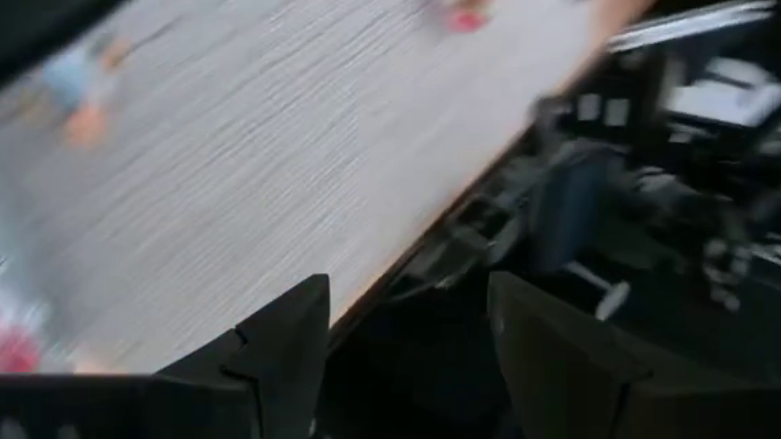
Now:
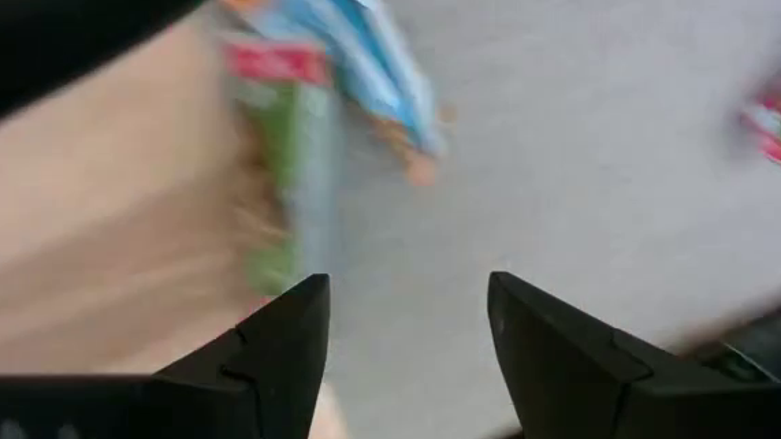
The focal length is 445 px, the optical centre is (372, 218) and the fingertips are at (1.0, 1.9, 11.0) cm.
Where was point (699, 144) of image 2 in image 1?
[400, 28]
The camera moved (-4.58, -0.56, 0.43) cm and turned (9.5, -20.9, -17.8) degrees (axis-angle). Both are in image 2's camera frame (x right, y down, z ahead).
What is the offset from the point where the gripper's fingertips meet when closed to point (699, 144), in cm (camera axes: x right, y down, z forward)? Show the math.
Match in image 1: (400, 28)
Lens distortion: small
With the camera's turn undone = (400, 28) rotated by (-9.5, 20.9, 17.8) degrees = (617, 138)
Parallax in x = 617 − 699 = -82 px
Pixels from centre = 617 − 372 = 245 px
Depth = (focal length × move right − pixels from centre × move ahead) ÷ parallax = (445 × (-4.58) − 245 × 0.43) ÷ (-82) = (-2038.1 − 105.35) ÷ (-82) = -2143.45 ÷ (-82) = 26.1 cm
Right of the camera ≈ 19.5 cm
Down from the camera ≈ -4.4 cm
Offset = (right, down, depth) − fingertips = (19.5, -4.4, 26.1) − (1.0, 1.9, 11.0) = (18.5, -6.3, 15.1) cm
If I closed now, would that point be between the fingertips? no
